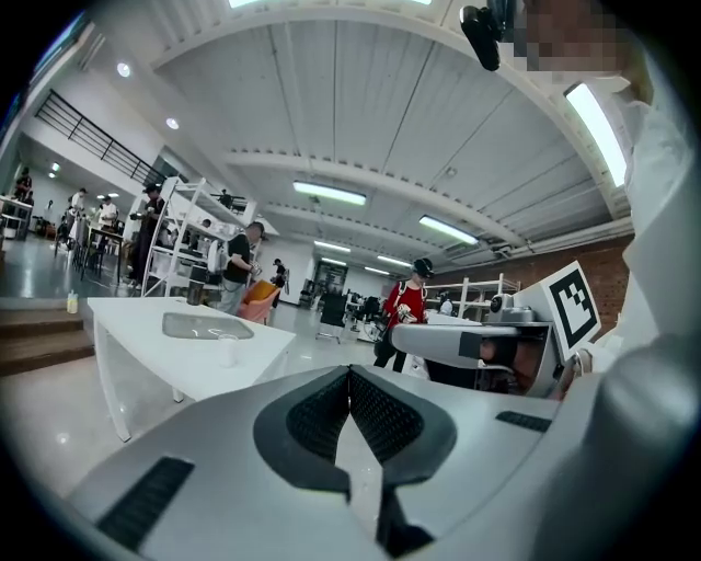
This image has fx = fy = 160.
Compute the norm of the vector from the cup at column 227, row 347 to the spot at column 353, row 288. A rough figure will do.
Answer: 5.0 meters
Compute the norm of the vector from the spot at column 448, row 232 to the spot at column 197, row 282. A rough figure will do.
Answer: 3.4 meters
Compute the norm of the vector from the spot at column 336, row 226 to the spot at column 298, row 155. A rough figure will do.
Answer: 2.2 meters
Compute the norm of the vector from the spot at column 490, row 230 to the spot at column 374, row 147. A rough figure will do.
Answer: 2.4 meters
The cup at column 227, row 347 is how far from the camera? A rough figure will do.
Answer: 0.4 meters
